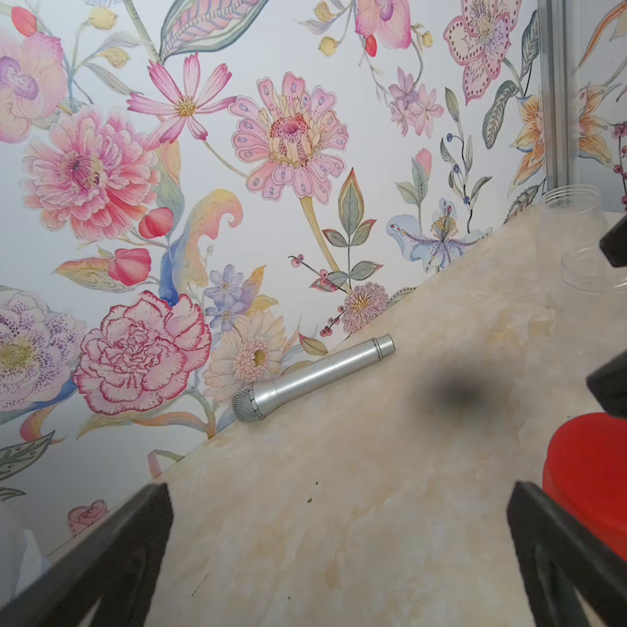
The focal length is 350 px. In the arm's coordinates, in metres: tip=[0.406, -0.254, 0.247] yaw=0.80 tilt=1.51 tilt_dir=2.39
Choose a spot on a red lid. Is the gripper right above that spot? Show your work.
Red lid: at (623, 473)
Where the gripper would land: below the image
Gap right in the image ≈ 0.109 m
Gap up in the image ≈ 0.051 m
Image right, in the arm's axes = (cos(yaw), sin(yaw)) = (cos(0.80), sin(0.80)) = (0.697, 0.717)
Image up, in the arm's axes = (-sin(yaw), cos(yaw)) = (-0.717, 0.697)
Move = gap right * image right + gap up * image up = 0.109 * (0.697, 0.717) + 0.051 * (-0.717, 0.697) = (0.039, 0.114) m
New position = tip + move = (0.406, -0.254) + (0.039, 0.114) = (0.445, -0.140) m
Distance to move = sqrt(0.039^2 + 0.114^2) = 0.120 m
Lined up (within 0.02 m)? 0.120 >= 0.02, so no
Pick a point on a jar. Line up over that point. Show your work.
Jar: at (573, 223)
Where the gripper would land: below the image
Gap right in the image ≈ 0.229 m
Gap up in the image ≈ 0.313 m
Image right, in the arm's axes = (cos(yaw), sin(yaw)) = (cos(0.80), sin(0.80)) = (0.697, 0.717)
Image up, in the arm's axes = (-sin(yaw), cos(yaw)) = (-0.717, 0.697)
Move = gap right * image right + gap up * image up = 0.229 * (0.697, 0.717) + 0.313 * (-0.717, 0.697) = (-0.065, 0.382) m
New position = tip + move = (0.406, -0.254) + (-0.065, 0.382) = (0.341, 0.128) m
Distance to move = sqrt((-0.065)^2 + 0.382^2) = 0.387 m
Lined up before moving (within 0.02 m)? 0.387 >= 0.02, so no
